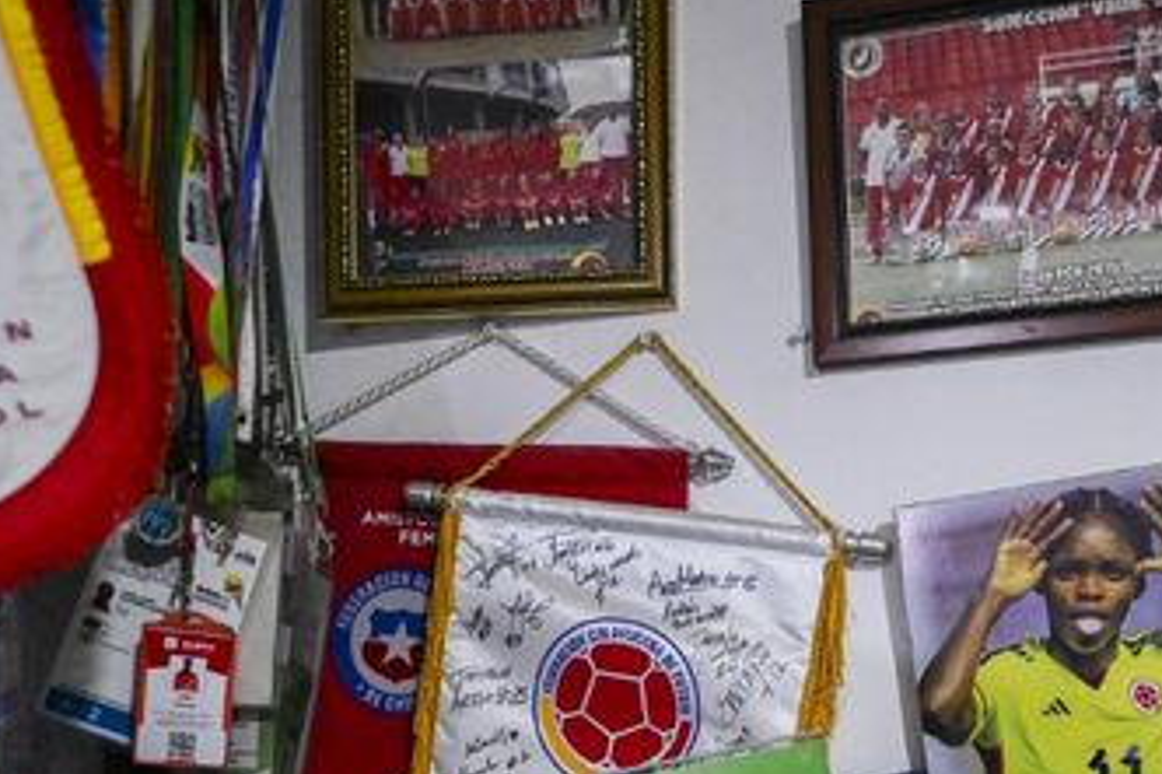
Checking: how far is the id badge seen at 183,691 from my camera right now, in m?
About 1.154 meters
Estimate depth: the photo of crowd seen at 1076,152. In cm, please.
About 118.1 centimeters
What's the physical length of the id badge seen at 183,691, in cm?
About 8.5 centimeters
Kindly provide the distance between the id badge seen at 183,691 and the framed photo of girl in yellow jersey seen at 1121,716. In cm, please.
About 51.7 centimeters
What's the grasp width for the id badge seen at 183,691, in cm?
About 5.2 centimeters
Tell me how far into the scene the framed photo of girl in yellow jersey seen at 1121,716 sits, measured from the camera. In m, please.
About 1.160 meters
